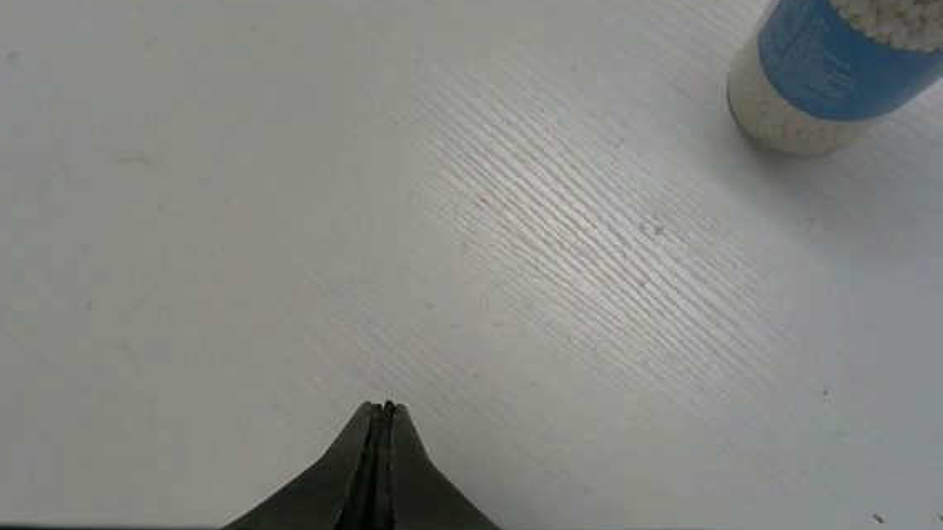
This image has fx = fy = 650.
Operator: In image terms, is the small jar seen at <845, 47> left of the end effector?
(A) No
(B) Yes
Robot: (A)
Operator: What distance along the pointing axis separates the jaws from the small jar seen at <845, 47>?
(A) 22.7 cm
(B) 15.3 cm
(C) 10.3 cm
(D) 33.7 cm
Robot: (C)
